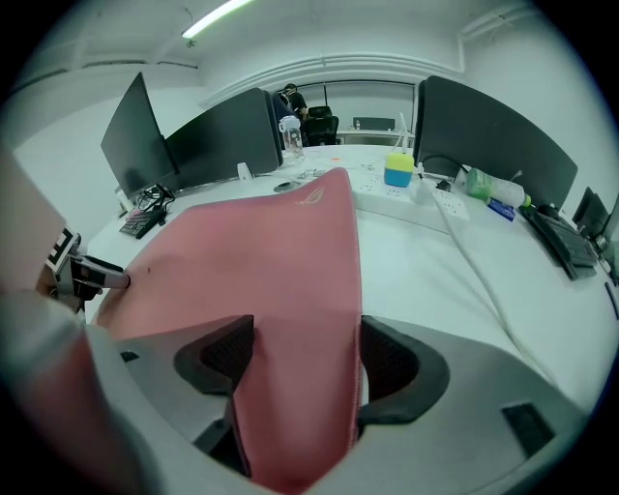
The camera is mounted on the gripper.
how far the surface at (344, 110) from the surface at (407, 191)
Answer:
335.0 centimeters
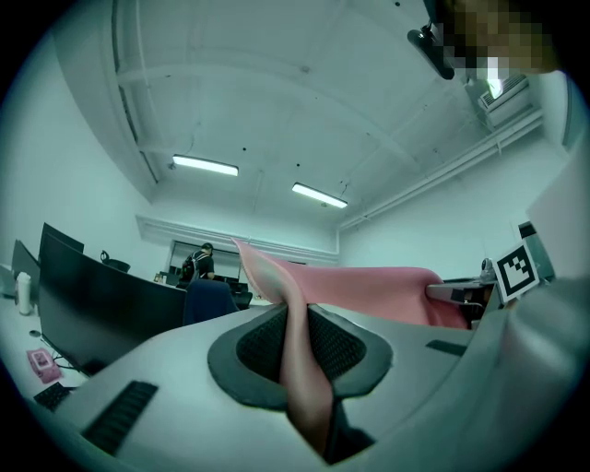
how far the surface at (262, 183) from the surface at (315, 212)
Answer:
182.9 centimeters
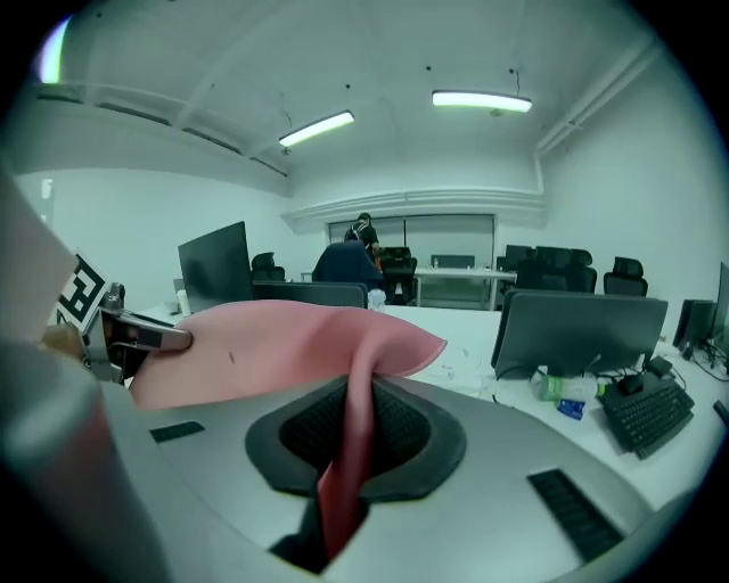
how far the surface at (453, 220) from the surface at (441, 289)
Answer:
137.9 centimeters
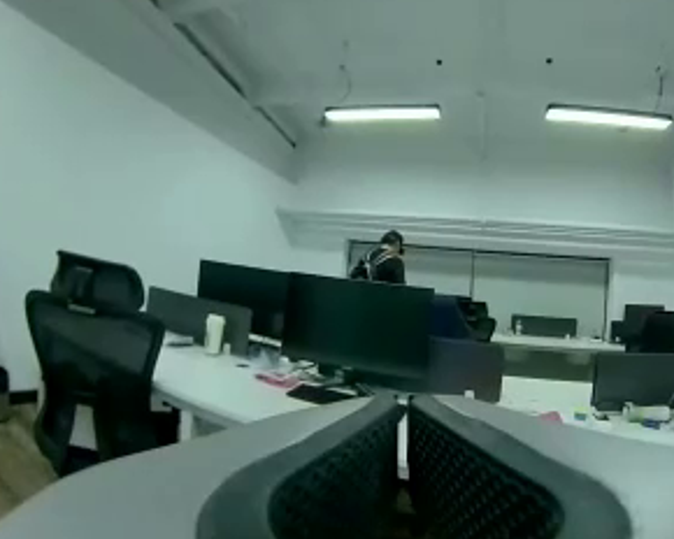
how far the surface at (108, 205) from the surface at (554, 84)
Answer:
416.2 centimeters
